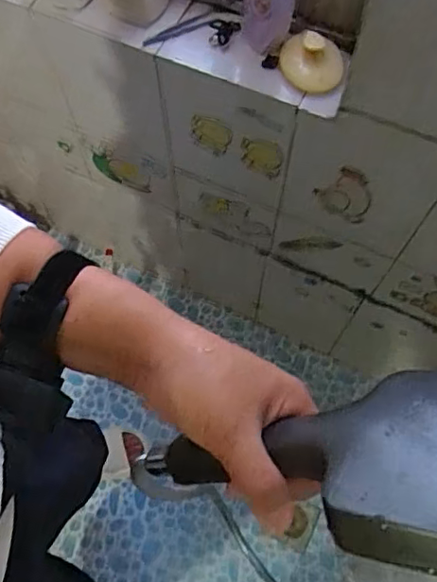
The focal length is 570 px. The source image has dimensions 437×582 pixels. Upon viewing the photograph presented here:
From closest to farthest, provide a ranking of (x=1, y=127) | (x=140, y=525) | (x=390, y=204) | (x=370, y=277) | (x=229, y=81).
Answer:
(x=229, y=81) < (x=390, y=204) < (x=370, y=277) < (x=1, y=127) < (x=140, y=525)

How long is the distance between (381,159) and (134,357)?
51.2 centimetres

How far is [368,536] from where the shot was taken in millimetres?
240

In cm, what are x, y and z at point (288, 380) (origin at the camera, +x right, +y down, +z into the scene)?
(4.0, 5.1, 33.6)

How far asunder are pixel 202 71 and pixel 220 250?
52.2 centimetres

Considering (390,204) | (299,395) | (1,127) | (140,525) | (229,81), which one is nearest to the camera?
(299,395)

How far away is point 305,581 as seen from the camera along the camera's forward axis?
1315 millimetres

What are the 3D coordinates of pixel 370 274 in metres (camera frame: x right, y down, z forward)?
(0.266, -0.031, 1.011)

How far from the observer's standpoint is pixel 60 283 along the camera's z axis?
0.34 metres

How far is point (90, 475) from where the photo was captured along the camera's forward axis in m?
0.87

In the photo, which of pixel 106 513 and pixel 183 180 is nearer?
pixel 183 180

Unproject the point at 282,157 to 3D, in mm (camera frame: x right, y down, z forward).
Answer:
(93, -195, 815)

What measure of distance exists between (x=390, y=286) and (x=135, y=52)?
58.6cm

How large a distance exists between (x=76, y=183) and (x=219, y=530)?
821 millimetres

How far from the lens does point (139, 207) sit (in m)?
1.19

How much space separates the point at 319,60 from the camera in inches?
27.74

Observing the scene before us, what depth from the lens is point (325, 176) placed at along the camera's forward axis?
81.0cm

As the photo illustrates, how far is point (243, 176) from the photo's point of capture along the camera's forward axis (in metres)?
0.91

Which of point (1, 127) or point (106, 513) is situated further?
point (106, 513)

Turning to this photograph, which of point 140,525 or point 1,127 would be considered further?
point 140,525

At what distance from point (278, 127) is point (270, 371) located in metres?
0.50

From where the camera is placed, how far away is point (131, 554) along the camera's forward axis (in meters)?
1.34

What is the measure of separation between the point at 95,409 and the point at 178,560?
1.291 feet
